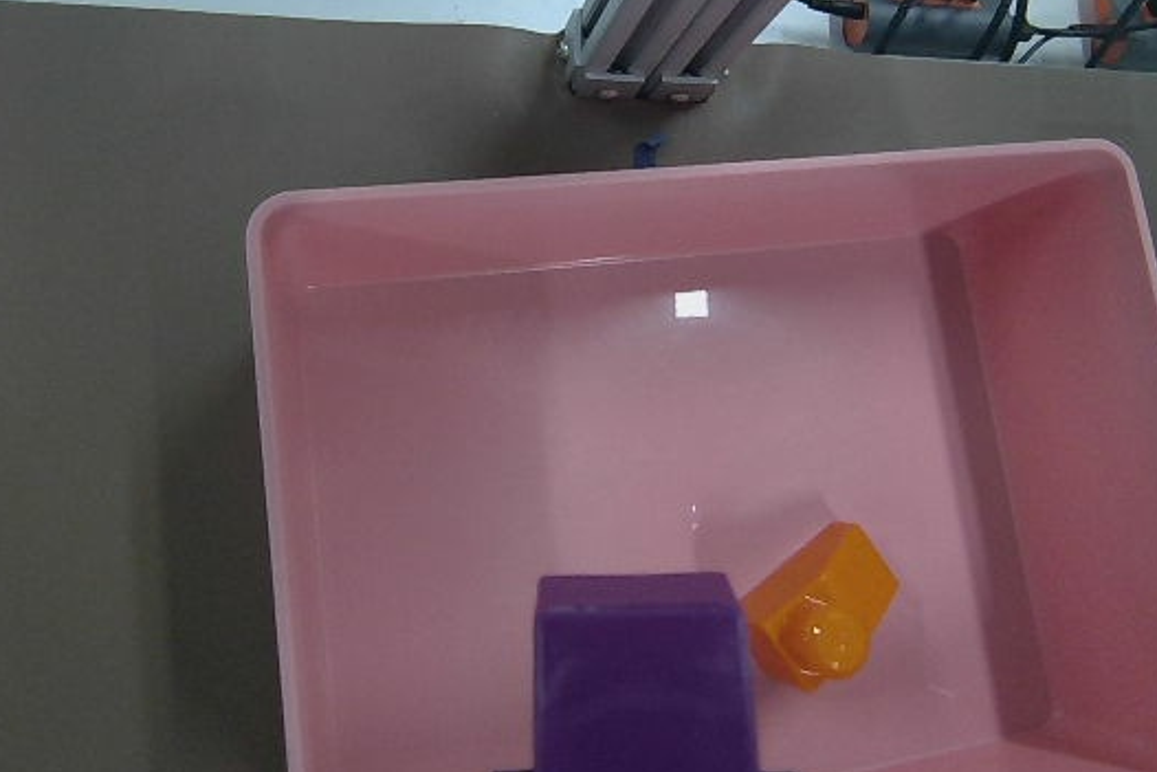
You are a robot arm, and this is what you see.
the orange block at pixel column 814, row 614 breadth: 2.5 inches
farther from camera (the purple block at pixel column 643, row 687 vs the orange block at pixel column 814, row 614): the orange block
